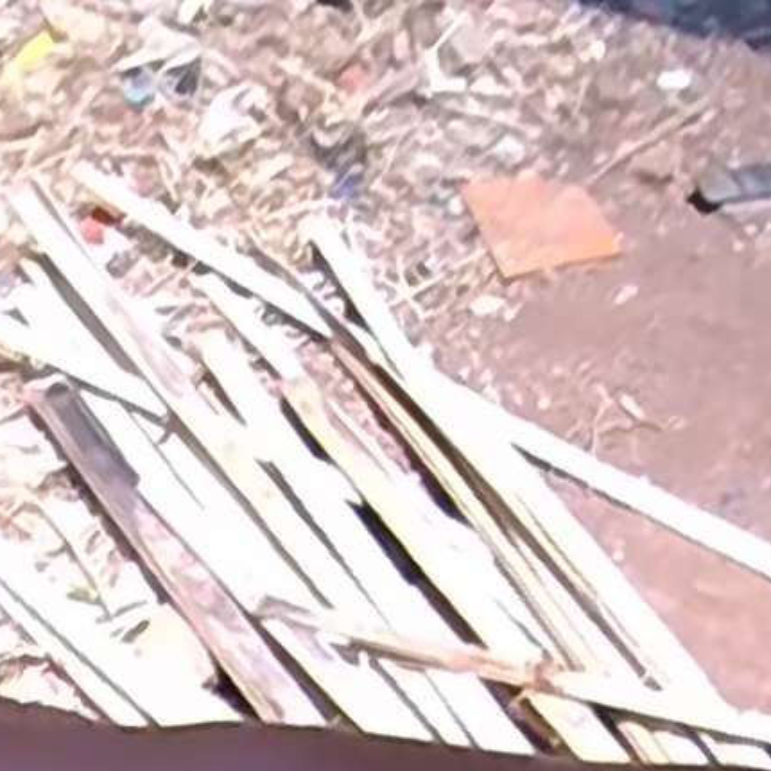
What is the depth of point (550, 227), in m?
1.40
